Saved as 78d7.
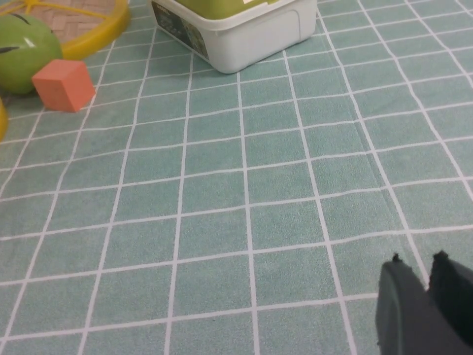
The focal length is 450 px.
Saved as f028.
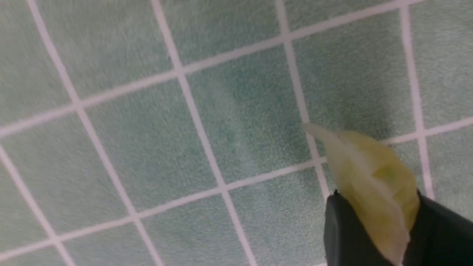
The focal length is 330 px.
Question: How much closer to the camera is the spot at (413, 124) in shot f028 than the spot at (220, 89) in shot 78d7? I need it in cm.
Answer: 31.7

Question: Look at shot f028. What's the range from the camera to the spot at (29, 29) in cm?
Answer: 11.9

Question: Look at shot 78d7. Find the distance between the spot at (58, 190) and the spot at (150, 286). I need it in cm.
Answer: 13.9

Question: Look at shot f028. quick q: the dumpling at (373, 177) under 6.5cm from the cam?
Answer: Nope.

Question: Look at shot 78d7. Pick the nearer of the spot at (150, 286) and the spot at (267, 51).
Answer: spot at (150, 286)

